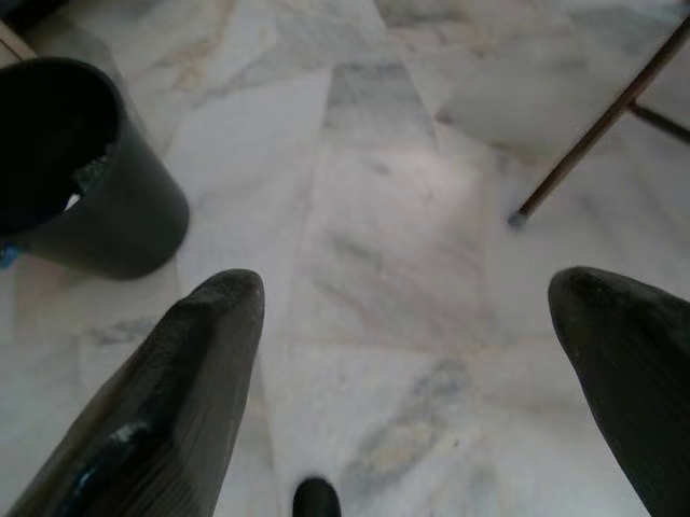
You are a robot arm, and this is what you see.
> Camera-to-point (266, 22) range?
Maybe 91.3 centimetres.
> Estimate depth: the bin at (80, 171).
It's about 82.0 centimetres away.
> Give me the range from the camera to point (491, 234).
It's roughly 75.9 centimetres from the lens.
